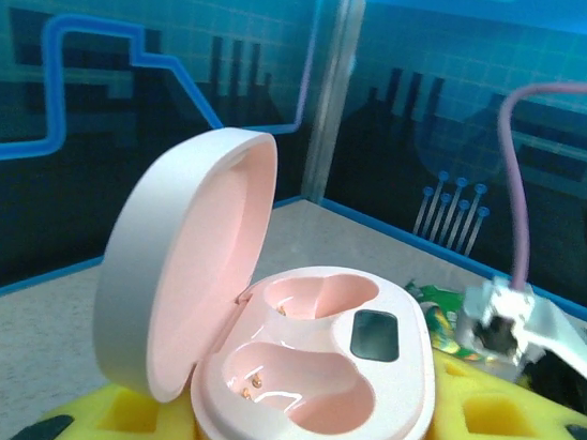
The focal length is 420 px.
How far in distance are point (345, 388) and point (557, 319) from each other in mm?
233

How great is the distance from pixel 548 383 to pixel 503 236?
0.558m

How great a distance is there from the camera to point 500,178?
732mm

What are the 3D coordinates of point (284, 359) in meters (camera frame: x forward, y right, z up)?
(0.073, -0.002, -0.024)

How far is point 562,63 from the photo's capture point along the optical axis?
25.18 inches

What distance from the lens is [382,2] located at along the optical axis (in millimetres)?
788

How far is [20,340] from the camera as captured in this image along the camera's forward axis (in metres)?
0.413

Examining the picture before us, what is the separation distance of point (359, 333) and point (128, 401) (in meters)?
0.041

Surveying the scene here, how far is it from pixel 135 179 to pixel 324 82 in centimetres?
45.6

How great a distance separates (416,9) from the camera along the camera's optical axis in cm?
75.5

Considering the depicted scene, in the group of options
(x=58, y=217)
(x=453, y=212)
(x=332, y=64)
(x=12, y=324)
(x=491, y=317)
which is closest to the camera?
(x=491, y=317)

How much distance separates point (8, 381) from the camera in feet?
1.209

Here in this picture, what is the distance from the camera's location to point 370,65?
831 millimetres

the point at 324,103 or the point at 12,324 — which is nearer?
the point at 12,324

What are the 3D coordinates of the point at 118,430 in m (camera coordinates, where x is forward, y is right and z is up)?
(0.066, -0.028, -0.033)

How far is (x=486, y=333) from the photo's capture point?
9.01 inches

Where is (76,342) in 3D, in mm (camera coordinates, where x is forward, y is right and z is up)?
(423, -217, -123)

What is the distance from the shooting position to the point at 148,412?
0.068 meters

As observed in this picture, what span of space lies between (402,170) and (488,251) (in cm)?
22.8

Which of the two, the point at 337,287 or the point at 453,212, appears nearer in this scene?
the point at 337,287

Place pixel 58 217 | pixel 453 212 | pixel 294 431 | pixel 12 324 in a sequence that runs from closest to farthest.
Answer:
pixel 294 431
pixel 12 324
pixel 58 217
pixel 453 212

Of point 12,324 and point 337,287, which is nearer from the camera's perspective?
point 337,287

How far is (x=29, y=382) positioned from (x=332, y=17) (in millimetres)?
763
